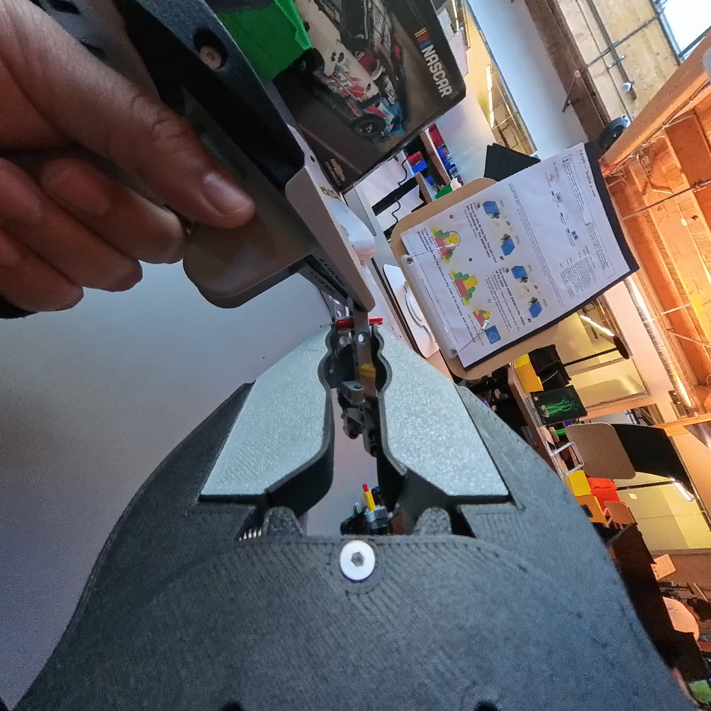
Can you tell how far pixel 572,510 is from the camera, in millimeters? Close to 62 millimeters.
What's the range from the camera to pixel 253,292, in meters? It's roughly 0.144 meters from the lens.
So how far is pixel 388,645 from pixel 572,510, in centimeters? I'd say 4.6 centimeters.
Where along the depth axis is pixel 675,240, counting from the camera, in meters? Roughly 4.859 meters from the viewpoint.
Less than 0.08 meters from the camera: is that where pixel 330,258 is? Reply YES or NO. NO
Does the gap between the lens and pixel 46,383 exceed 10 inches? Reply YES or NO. NO
